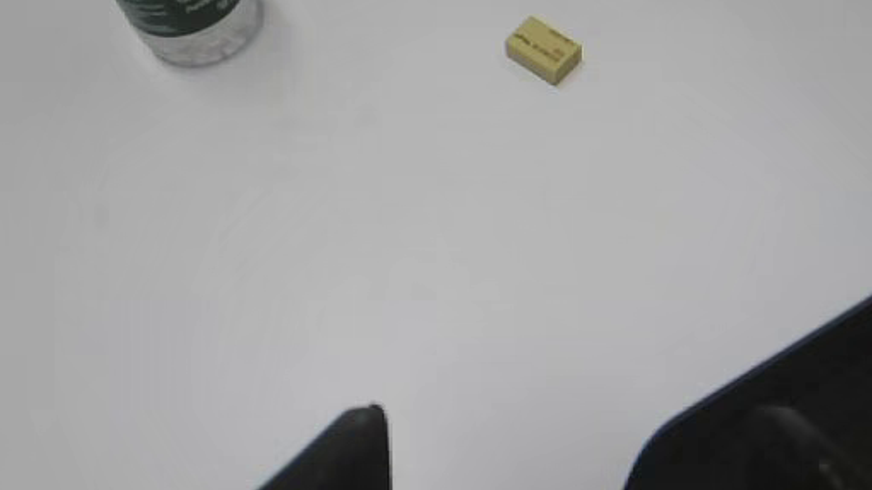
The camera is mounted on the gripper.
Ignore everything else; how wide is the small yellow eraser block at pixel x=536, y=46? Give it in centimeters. 2.3 centimeters.
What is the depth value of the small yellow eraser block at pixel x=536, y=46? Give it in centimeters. 40.2 centimeters.
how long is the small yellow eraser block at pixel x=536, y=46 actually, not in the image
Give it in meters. 0.033 meters.
